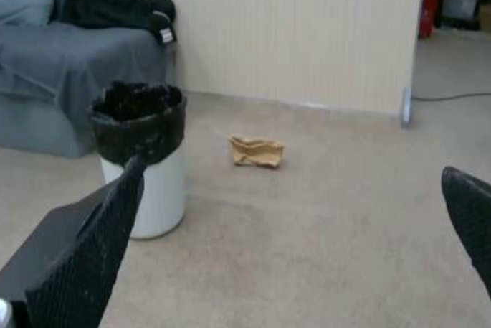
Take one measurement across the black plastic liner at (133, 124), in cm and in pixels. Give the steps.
Real span ≈ 21.2 cm
Endpoints: (91, 122), (183, 127)
Span in the image = √((183 - 91)² + (127 - 122)²) = 92 px
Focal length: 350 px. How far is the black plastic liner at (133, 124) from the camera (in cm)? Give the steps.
Depth = focal length × real span / span in the image = 350 × 21.2 / 92 = 80.7 cm
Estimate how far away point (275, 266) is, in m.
0.849
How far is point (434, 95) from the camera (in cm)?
198.1
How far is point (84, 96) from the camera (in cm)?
120.5
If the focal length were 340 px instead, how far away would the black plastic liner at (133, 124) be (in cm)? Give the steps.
Depth = focal length × real span / span in the image = 340 × 21.2 / 92 = 78.3 cm
